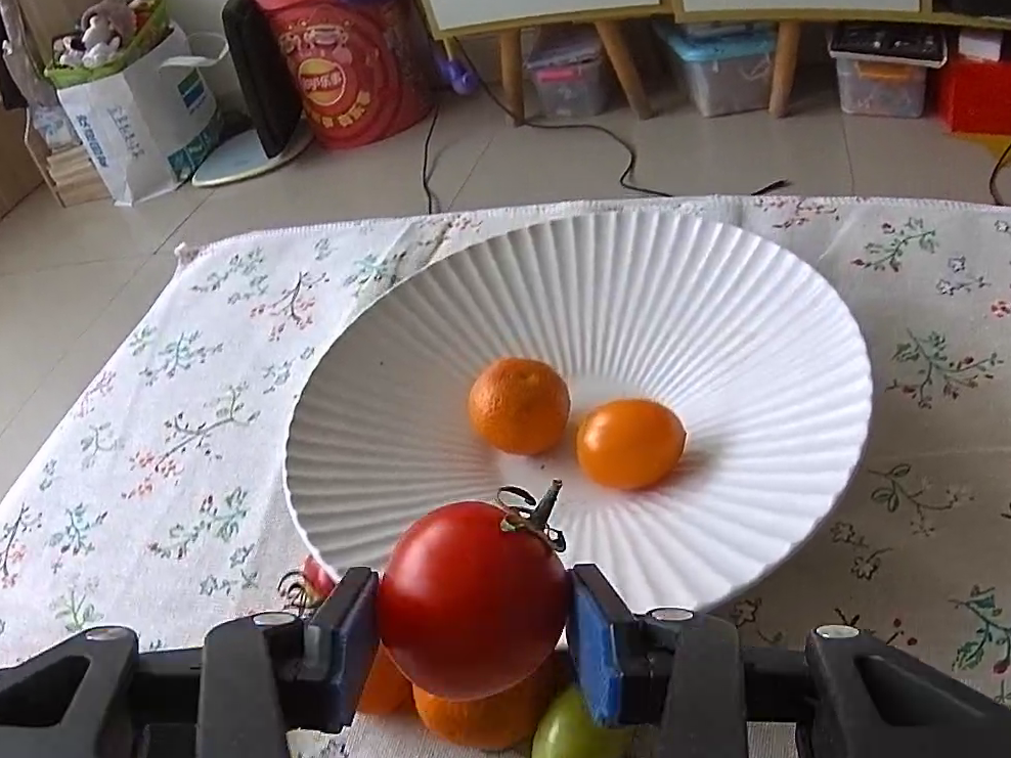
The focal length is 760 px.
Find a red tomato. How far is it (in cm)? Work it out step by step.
Location: (472, 597)
Opposite edges: (463, 500), (483, 700)
Apparent size = sqrt((483 - 463)**2 + (700 - 500)**2) = 201 px
True size ~ 3.5 cm
Depth = focal length * true size / apparent size = 760 * 3.5 / 201 = 13.2 cm
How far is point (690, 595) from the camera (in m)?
0.191
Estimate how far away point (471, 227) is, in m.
0.425
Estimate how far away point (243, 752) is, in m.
0.065
